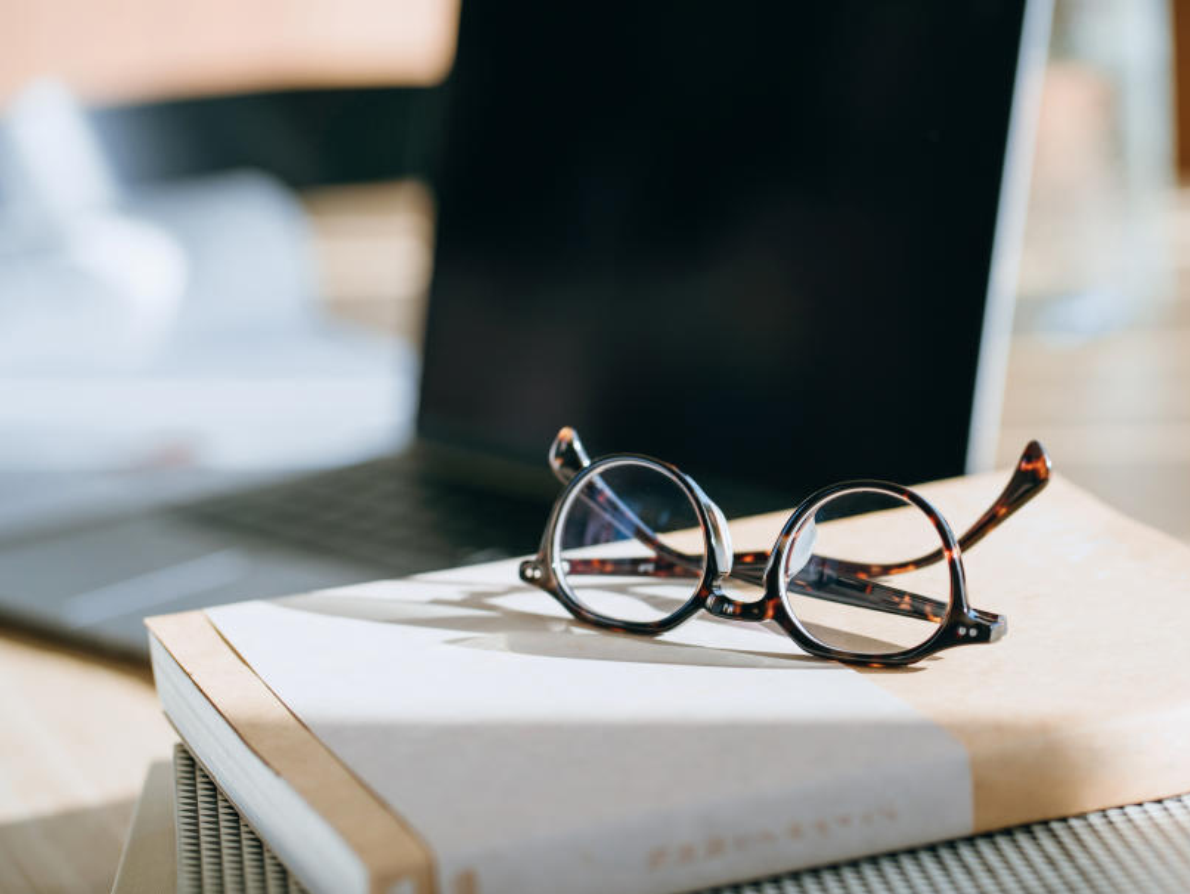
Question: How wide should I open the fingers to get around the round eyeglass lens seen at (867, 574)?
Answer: Somewhere near 1.9in.

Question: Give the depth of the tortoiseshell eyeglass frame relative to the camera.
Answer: It's about 23.2in away.

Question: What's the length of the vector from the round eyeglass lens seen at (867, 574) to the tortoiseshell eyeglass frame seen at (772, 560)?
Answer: 2.1in or so.

